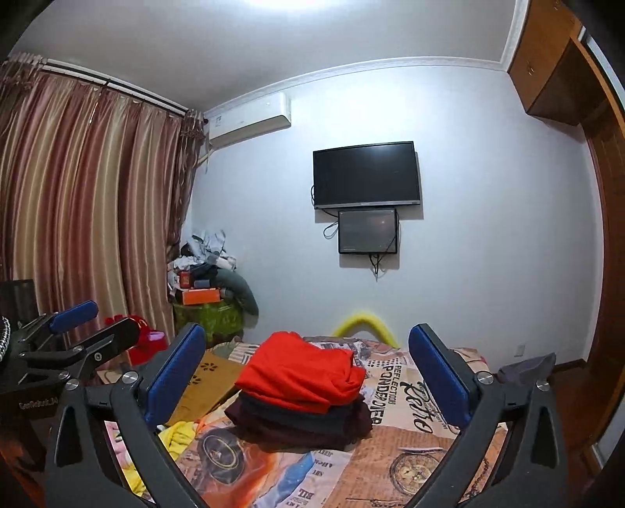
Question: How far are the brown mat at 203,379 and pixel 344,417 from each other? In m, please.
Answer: 0.67

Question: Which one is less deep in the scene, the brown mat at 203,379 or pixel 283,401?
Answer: pixel 283,401

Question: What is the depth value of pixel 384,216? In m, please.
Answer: 1.46

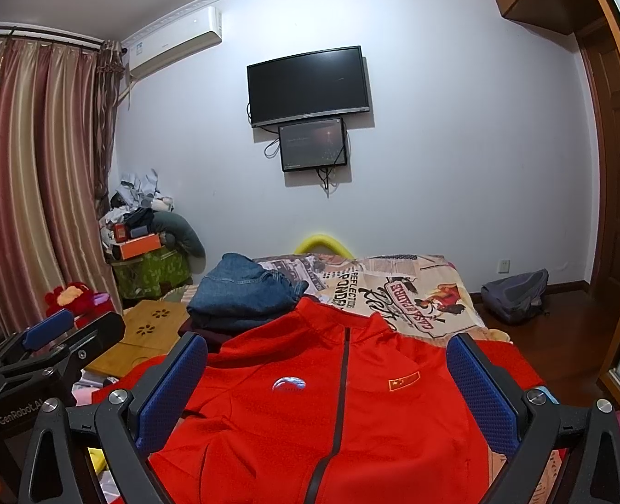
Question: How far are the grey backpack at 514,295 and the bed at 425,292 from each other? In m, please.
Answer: 0.96

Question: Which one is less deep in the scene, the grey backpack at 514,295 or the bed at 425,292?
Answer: bed

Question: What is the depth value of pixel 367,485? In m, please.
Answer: 0.20

